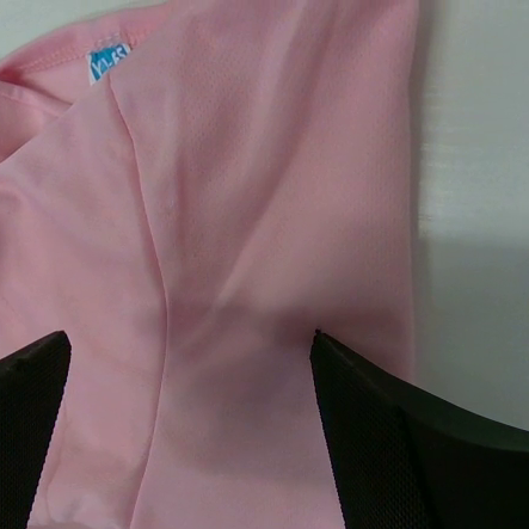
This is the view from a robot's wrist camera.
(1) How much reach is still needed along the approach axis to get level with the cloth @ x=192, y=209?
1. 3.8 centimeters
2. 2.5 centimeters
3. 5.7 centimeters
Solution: 1
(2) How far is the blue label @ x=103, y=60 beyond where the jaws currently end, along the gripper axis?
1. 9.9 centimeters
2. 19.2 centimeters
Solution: 1
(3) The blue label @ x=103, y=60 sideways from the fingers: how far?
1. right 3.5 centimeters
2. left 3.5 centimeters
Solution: 2
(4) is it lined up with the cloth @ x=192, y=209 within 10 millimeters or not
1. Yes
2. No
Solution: 2
